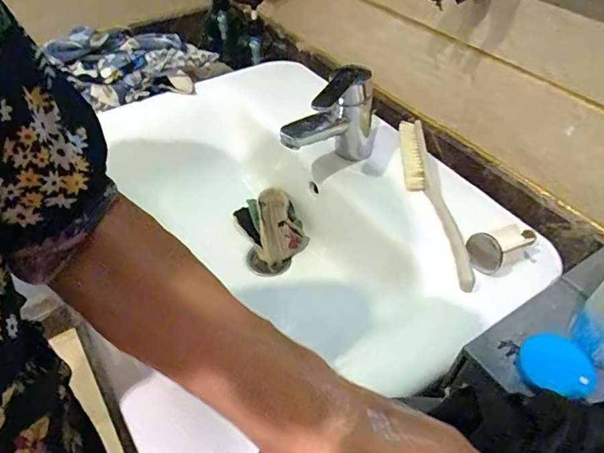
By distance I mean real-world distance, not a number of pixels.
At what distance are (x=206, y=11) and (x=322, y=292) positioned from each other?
64.1cm

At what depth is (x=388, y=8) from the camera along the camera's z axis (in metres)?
0.639

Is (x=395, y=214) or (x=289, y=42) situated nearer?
(x=395, y=214)

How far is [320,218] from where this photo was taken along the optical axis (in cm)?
62.6

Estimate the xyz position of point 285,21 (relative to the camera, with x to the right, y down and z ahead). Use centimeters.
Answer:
(-3.4, -39.9, 89.9)

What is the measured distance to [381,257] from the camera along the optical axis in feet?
1.770

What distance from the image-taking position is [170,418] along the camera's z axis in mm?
354

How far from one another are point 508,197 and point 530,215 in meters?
0.032

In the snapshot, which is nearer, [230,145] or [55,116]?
[55,116]

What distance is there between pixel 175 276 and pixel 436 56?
471 mm

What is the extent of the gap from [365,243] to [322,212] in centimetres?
8.7

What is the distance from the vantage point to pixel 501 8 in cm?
51.0

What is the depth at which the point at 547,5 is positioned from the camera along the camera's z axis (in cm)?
45.9

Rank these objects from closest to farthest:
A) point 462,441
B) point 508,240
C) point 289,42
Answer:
point 462,441
point 508,240
point 289,42

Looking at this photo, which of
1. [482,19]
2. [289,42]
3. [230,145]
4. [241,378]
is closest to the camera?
[241,378]

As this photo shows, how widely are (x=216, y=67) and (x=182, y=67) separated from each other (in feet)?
0.169

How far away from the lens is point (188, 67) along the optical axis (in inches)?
27.71

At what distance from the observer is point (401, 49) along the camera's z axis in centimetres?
63.6

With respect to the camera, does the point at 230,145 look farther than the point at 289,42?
No

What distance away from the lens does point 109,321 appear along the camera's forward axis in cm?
27.5

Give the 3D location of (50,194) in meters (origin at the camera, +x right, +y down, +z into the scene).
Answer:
(-0.141, -0.018, 0.250)

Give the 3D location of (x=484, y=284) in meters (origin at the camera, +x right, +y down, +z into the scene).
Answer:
(0.174, 0.055, 0.454)

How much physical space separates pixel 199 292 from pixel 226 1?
0.773 metres
